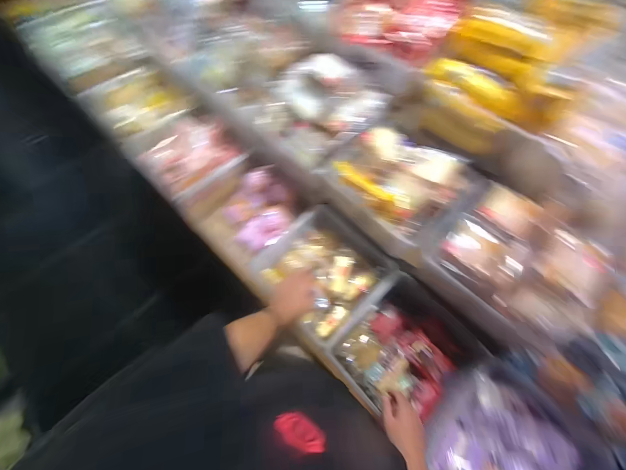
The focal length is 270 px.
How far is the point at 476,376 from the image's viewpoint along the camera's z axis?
61.8 centimetres

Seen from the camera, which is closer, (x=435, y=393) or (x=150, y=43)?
(x=435, y=393)

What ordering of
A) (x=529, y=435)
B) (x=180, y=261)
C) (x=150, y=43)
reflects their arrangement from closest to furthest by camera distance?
(x=529, y=435)
(x=150, y=43)
(x=180, y=261)

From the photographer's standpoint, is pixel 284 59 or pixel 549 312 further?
pixel 284 59

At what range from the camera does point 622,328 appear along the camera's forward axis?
1.698ft

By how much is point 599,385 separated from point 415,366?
36.8cm

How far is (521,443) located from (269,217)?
83.9 cm

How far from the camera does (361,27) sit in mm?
691

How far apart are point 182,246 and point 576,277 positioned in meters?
2.083

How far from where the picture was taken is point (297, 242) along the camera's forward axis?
0.848 metres

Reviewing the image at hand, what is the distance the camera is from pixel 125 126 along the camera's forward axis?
100.9 centimetres

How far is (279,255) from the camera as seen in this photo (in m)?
0.815

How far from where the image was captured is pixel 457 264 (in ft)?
1.898

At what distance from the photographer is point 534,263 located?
1.863 feet

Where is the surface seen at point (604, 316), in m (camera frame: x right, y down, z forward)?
(0.566, 0.159, 0.526)

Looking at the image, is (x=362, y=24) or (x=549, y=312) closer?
(x=549, y=312)

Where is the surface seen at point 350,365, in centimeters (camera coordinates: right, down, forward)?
(9.4, 33.1, 68.5)

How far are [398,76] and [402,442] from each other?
83.6 centimetres

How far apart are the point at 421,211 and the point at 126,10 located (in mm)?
1360

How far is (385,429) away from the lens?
559 millimetres

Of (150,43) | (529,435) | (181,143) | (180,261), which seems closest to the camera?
(529,435)

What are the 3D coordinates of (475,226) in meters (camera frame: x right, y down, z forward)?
(0.378, -0.020, 0.629)

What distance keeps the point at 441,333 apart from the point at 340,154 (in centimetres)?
57.4
